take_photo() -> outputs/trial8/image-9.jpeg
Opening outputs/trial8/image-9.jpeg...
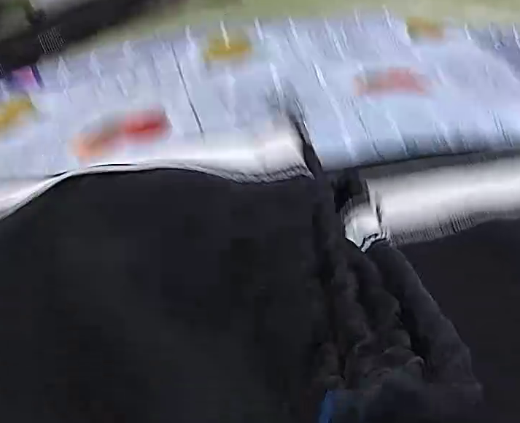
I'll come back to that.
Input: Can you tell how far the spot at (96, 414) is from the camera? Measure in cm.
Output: 16.6 centimetres or so.
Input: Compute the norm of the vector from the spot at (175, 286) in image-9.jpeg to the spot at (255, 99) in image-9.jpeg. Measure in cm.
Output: Straight line: 22.5 centimetres.
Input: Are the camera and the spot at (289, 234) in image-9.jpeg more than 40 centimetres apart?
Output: no
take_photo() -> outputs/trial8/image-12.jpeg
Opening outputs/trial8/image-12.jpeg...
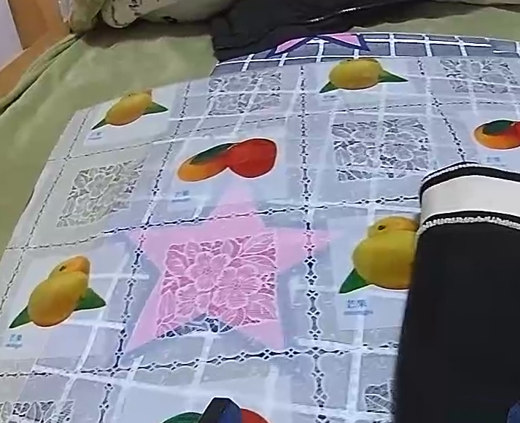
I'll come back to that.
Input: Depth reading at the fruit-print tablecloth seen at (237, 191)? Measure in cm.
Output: Its depth is about 34.1 centimetres.
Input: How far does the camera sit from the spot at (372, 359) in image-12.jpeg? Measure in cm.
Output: It's about 21.8 centimetres away.
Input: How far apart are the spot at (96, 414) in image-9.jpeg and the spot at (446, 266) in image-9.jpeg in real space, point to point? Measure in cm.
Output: Somewhere around 18.5 centimetres.
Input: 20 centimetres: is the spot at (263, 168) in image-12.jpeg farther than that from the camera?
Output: yes
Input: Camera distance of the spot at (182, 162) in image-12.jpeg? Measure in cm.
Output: 38.4 centimetres, roughly.
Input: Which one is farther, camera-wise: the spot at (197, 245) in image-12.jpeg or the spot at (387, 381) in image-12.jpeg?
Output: The spot at (197, 245) in image-12.jpeg is deeper.
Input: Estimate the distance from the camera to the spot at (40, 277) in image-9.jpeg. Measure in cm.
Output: The depth is 22.3 centimetres.
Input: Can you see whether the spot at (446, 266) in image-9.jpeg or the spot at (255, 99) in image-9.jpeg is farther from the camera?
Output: That's the spot at (255, 99) in image-9.jpeg.
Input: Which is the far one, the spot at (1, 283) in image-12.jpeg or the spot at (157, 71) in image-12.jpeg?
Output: The spot at (157, 71) in image-12.jpeg is further away.
